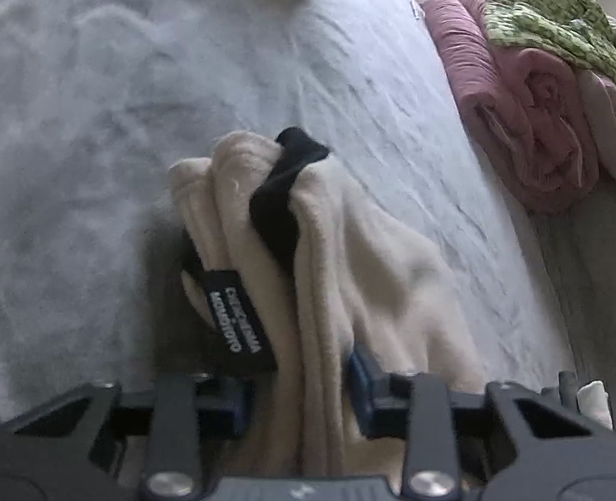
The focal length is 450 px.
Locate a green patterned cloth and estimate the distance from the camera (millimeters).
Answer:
(557, 6), 975 millimeters

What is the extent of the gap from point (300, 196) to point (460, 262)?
1.266ft

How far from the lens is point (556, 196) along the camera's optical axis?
113.8 cm

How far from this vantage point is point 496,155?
101.7 centimetres

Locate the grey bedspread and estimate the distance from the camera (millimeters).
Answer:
(7, 66), 129 millimeters

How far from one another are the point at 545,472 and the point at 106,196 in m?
0.157

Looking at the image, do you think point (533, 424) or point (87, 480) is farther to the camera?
point (533, 424)

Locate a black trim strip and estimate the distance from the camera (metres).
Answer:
(282, 198), 0.138 metres

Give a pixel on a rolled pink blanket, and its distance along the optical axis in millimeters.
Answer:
(534,114), 966 millimeters

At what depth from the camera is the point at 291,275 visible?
0.444 feet

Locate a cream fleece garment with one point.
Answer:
(366,258)

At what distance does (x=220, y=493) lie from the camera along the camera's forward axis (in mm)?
60

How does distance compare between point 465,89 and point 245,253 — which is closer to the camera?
point 245,253

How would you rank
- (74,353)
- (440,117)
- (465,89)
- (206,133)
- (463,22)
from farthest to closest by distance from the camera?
1. (463,22)
2. (465,89)
3. (440,117)
4. (206,133)
5. (74,353)

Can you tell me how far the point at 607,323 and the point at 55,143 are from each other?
1168mm

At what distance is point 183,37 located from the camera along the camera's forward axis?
229 mm

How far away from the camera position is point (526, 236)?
0.993m

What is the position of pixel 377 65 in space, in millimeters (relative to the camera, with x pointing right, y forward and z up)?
(89, 537, 237)

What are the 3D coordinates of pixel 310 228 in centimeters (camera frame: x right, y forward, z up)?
(0.1, 13.7, 0.7)

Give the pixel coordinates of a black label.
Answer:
(241, 323)

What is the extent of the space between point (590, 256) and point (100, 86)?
123.0 centimetres

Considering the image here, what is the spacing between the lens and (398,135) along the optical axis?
0.478 meters

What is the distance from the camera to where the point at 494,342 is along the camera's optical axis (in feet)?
1.605
